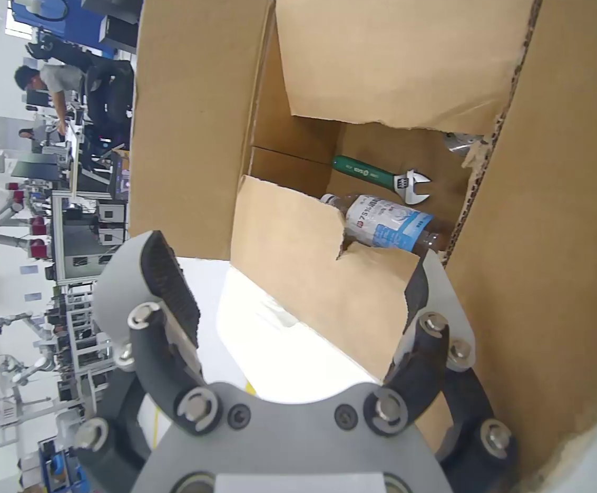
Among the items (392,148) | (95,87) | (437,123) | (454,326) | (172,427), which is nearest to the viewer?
(172,427)

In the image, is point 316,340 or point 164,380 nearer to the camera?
point 164,380

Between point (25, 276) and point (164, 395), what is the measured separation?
5817mm

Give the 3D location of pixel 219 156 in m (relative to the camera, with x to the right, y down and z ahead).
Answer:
(-0.092, -0.106, 0.290)

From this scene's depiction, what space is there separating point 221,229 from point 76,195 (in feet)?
9.91

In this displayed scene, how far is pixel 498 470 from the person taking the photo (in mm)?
56

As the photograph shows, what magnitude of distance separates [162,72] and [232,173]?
0.12m

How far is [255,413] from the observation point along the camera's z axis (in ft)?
0.20

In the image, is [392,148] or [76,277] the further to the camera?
[76,277]

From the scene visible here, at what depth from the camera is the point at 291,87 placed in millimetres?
286

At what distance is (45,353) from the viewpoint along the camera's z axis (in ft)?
11.46

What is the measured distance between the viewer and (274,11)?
0.25m

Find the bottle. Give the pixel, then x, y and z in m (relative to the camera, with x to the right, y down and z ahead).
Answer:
[390, 221], at (0.101, -0.027, 0.277)

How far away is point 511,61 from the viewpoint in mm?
139

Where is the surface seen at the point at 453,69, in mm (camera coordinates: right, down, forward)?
(108, -122, 164)

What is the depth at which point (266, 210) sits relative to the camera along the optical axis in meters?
0.27

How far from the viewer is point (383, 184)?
1.116 feet

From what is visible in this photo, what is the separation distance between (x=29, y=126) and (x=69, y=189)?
2.51 m
